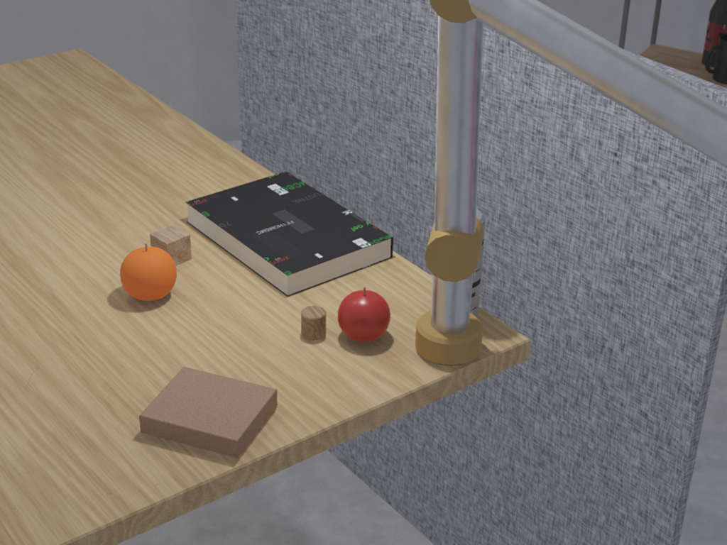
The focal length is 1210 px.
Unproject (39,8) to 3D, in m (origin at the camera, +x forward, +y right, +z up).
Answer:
(3.688, -0.990, 0.806)

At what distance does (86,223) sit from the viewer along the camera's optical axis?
1632 mm

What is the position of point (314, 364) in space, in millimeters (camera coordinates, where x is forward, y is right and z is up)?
(1353, -55, -103)

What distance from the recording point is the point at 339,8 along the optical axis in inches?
83.34

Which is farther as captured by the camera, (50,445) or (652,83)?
(50,445)

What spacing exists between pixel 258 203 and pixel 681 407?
2.194 feet

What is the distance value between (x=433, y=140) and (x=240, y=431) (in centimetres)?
91.9

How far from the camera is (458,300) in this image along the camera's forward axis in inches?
52.27

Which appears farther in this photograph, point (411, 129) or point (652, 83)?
point (411, 129)

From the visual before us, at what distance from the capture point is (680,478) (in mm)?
1769

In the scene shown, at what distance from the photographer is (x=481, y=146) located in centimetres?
191.4

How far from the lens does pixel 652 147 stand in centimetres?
162.6

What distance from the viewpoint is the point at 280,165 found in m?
2.45

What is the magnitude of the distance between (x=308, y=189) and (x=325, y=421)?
1.592ft

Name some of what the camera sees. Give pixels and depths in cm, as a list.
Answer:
- box [209, 411]: 123.7 cm
- cylinder [313, 322]: 138.2 cm

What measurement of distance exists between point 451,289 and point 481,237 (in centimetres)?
6.6

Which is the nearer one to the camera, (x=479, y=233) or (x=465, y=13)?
(x=465, y=13)

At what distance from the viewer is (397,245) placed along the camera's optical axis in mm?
2188
